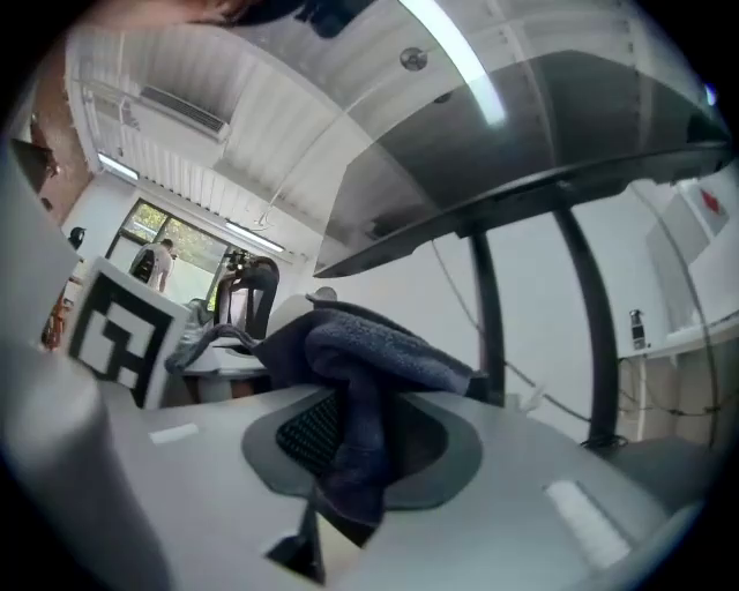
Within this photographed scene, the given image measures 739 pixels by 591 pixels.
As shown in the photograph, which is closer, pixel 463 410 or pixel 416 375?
pixel 463 410

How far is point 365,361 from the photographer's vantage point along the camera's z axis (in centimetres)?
9.4

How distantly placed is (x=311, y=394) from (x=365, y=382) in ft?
0.101

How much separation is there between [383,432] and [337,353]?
0.059 m

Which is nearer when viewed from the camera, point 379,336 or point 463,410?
point 463,410

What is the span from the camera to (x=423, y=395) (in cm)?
8.1

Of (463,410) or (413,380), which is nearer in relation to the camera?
(463,410)

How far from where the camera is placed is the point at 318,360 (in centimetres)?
9.6

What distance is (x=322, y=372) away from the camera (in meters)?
0.095

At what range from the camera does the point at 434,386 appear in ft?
0.281

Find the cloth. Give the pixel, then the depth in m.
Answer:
[370,351], 0.090 m

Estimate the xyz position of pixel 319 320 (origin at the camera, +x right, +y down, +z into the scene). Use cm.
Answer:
(-3.0, 1.6, 9.9)

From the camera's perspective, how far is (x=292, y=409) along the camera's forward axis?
6.1cm

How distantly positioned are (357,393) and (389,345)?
0.034m

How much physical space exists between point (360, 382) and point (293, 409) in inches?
1.62

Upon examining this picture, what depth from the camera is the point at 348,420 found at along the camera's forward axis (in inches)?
3.57

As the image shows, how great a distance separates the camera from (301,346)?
101 mm

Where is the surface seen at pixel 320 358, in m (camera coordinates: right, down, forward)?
(-0.029, 0.038, 0.096)
